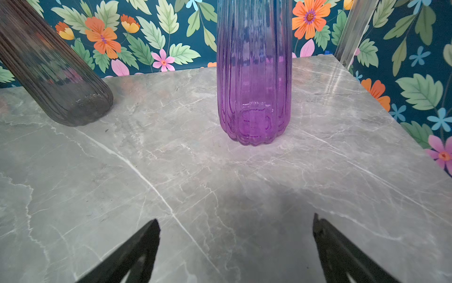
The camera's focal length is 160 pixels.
<question>What's the planar correction from the current tool axis to the ribbed brown vase seen at <71, 93> in centimetres?</question>
<answer>left by 27.3 centimeters / up by 3.2 centimeters</answer>
<question>how far the purple vase seen at <255, 22> from gripper fingers
Answer in centimetres.</question>
<answer>15.6 centimeters</answer>
<question>Which way and how far, horizontally and vertically, to line the fingers up with the frilly pink bloom seen at <162, 62> in centimetres?</question>
<answer>left by 18.6 centimeters / up by 6.9 centimeters</answer>
<question>What's the approach-axis offset to the frilly pink bloom seen at <162, 62> from the fingertips in centimetres?</question>
<answer>38.2 centimeters</answer>
<question>Would the gripper still be short of the ribbed brown vase seen at <71, 93> after advancing 40 centimeters in the direction it points?</question>
<answer>no</answer>
